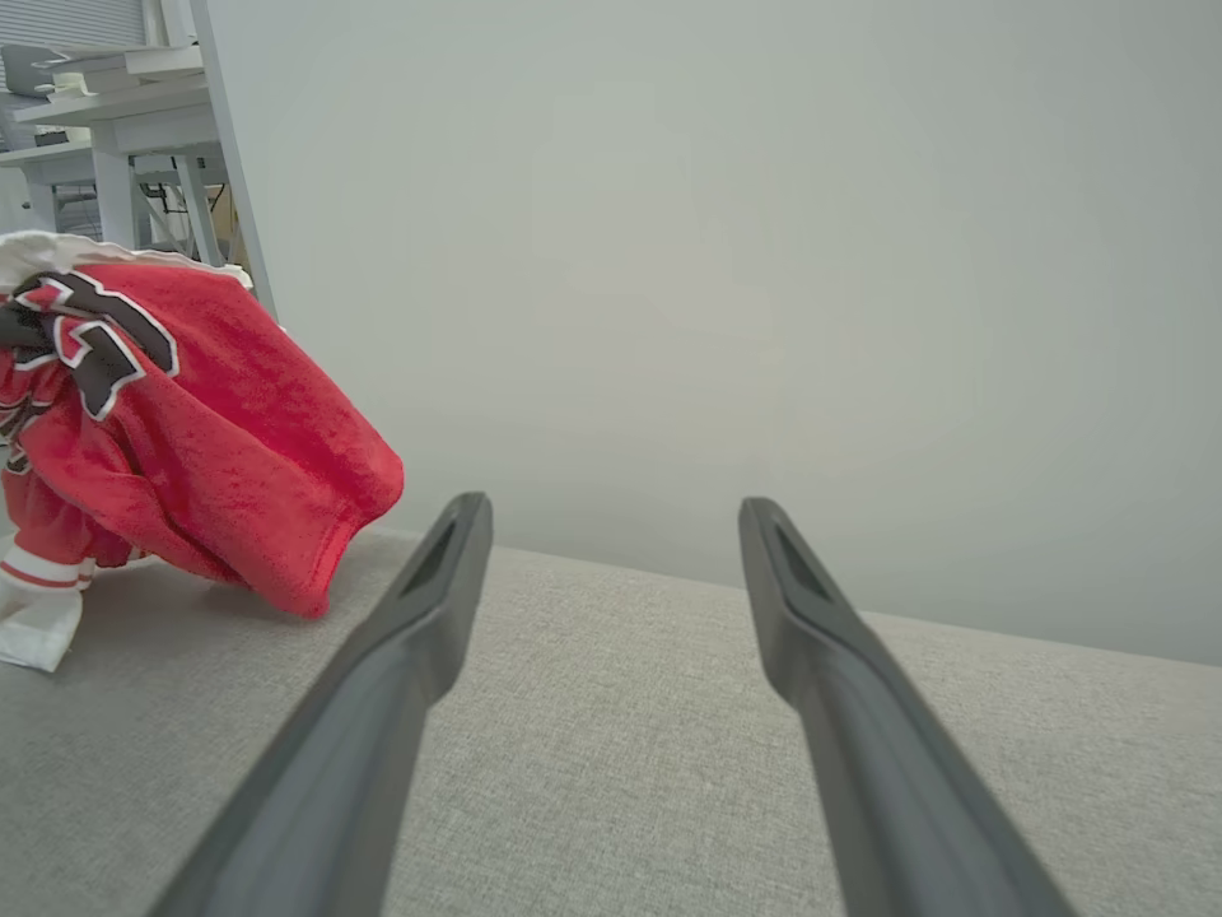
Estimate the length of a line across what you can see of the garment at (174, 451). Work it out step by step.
Physical size ≈ 14.9 cm
Edge pixels: (164, 559), (192, 262)
Size in pixels = √((192 - 164)² + (559 - 262)²) = 298 px
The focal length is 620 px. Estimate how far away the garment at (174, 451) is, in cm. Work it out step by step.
Depth = focal length × physical size / size in pixels = 620 × 14.9 / 298 = 31.0 cm
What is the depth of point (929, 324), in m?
0.46
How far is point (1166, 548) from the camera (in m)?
0.44
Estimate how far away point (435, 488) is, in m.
0.74
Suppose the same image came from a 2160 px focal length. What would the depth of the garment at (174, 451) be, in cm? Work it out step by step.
Depth = focal length × physical size / size in pixels = 2160 × 14.9 / 298 = 108.0 cm
